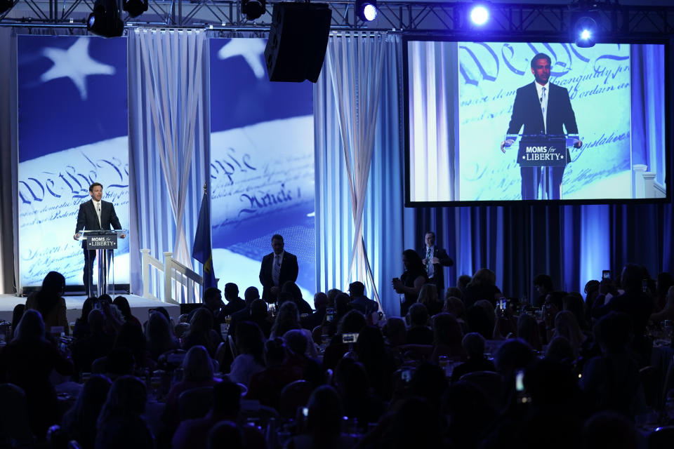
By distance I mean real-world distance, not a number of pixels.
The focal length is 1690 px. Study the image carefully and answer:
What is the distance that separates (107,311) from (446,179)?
1127 centimetres

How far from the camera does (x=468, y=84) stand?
75.0ft

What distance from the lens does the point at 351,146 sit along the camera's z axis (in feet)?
79.4

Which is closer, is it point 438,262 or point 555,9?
point 438,262

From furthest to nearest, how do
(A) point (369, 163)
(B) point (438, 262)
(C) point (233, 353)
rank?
(A) point (369, 163) → (B) point (438, 262) → (C) point (233, 353)

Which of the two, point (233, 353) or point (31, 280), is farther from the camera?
point (31, 280)

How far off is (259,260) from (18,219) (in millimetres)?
3384

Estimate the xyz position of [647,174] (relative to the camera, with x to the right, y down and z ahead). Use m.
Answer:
(4.29, -0.69, 23.33)

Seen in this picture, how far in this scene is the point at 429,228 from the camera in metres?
24.9

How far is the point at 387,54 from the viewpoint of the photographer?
24.5m

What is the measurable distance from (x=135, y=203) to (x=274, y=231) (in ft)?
6.47

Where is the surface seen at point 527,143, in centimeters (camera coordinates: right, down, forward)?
(256, -109, 2274)

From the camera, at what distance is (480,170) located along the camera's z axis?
22.8 metres

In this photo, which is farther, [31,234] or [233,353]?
[31,234]

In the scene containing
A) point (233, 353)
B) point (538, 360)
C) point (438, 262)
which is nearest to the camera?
point (538, 360)

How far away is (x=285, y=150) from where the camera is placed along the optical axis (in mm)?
23866

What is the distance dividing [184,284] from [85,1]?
160 inches

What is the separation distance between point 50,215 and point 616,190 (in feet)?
25.2

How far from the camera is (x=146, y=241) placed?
23.3 meters

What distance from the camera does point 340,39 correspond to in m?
24.2

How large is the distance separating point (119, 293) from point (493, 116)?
18.2 feet

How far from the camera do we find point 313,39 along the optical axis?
13.6 m

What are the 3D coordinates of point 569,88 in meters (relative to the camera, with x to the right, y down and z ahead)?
(3.15, -1.84, 22.94)
